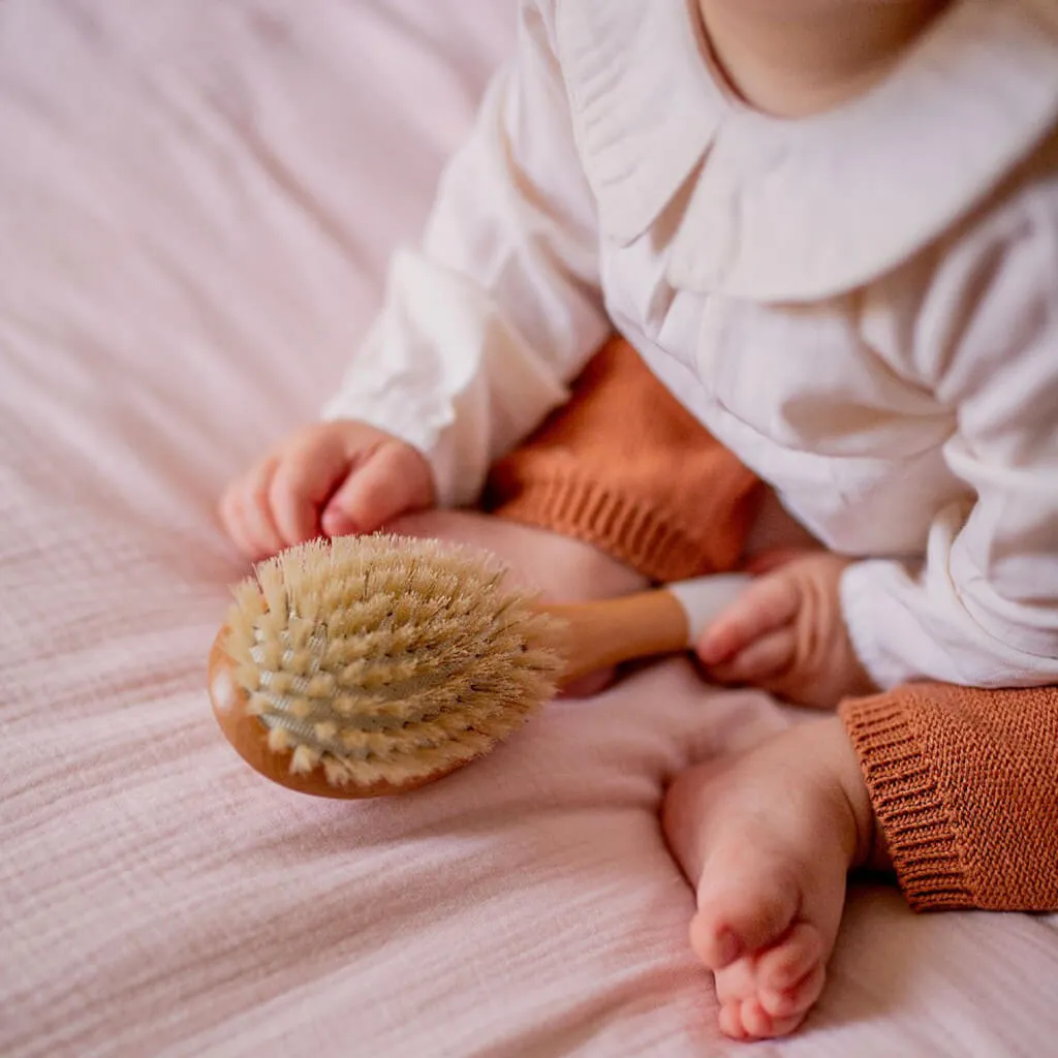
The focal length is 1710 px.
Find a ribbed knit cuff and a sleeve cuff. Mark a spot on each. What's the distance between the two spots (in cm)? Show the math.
Ribbed knit cuff: at (610, 524), depth ≈ 52.6 cm
Sleeve cuff: at (869, 626), depth ≈ 51.0 cm
Difference across the image ≈ 8.2 cm
Depth difference = 52.6 - 51.0 = 1.6 cm
Straight-line distance = √(difference across the image² + depth difference²) = √(8.2² + 1.6²) = 8.4 cm
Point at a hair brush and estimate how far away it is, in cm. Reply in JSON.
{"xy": [411, 657], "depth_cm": 41.6}
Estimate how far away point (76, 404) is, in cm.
53.0
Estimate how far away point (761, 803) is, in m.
0.460
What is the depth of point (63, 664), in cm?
45.9
